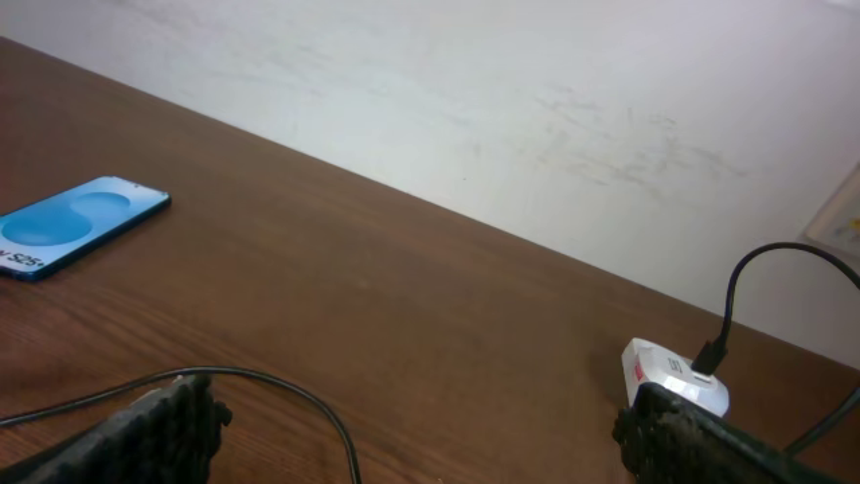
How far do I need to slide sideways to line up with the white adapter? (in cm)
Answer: 18.1 cm right
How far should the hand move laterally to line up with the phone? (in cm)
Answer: 30.4 cm left
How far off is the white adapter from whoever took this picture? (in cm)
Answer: 34.9 cm
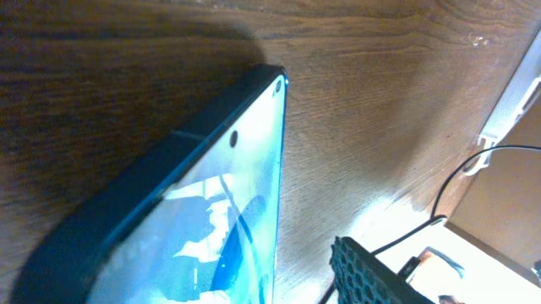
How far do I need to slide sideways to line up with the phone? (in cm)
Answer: 2.3 cm left
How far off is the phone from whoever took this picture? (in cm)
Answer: 6.4 cm
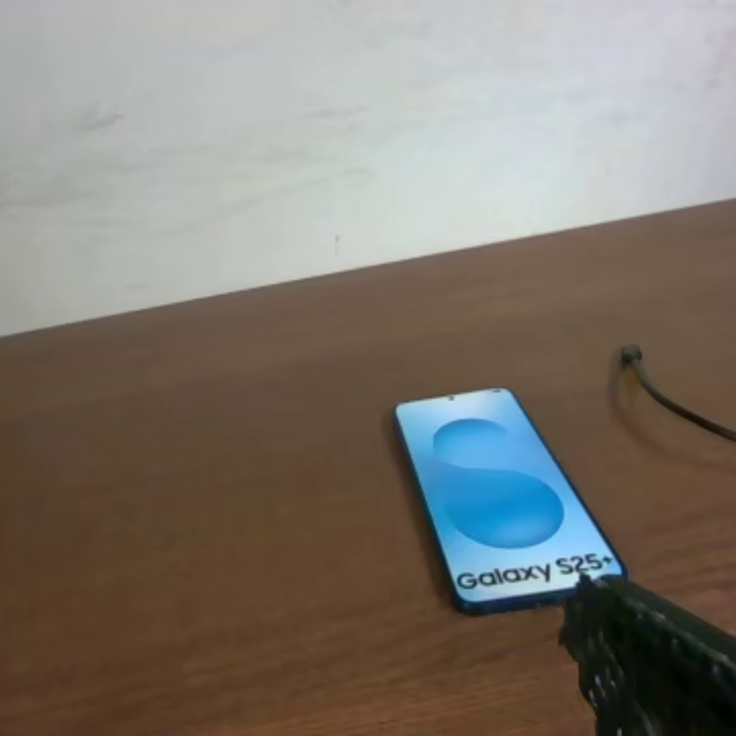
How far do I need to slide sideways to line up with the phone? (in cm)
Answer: 11.3 cm right
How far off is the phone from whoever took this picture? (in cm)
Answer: 31.0 cm
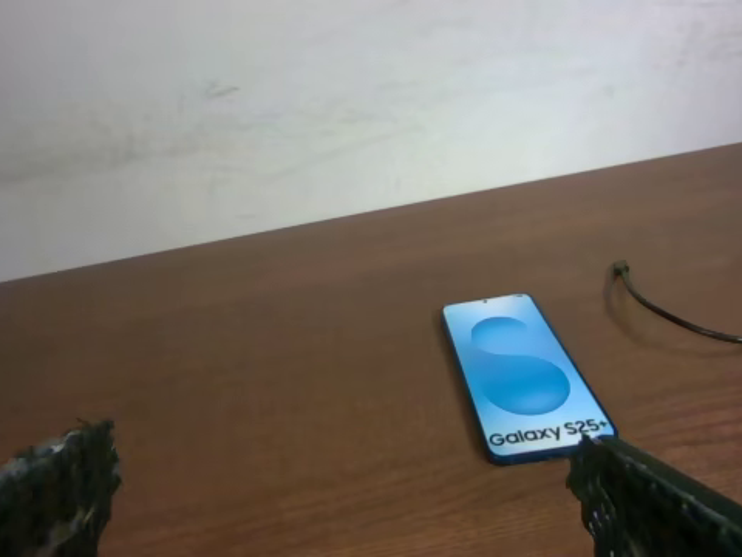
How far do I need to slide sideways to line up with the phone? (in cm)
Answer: 11.3 cm right
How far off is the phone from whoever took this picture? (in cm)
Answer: 31.0 cm
